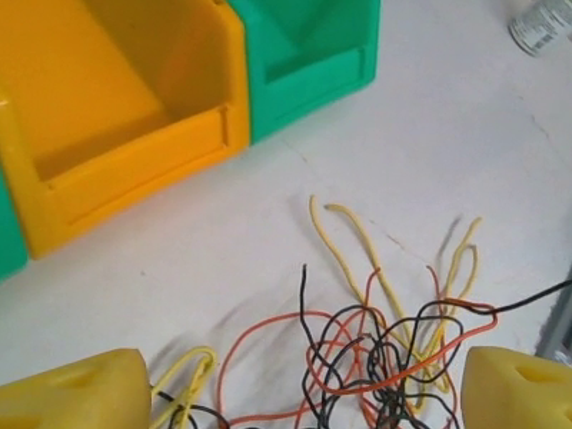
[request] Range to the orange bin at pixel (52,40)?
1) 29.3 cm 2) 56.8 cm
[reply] 1) 29.3 cm
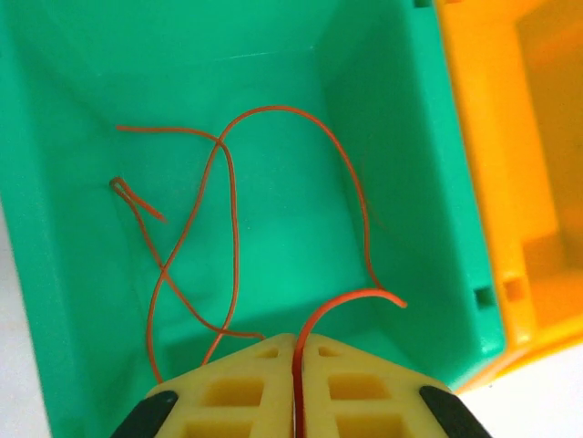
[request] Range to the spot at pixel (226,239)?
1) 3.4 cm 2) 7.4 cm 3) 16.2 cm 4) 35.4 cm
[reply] 3) 16.2 cm
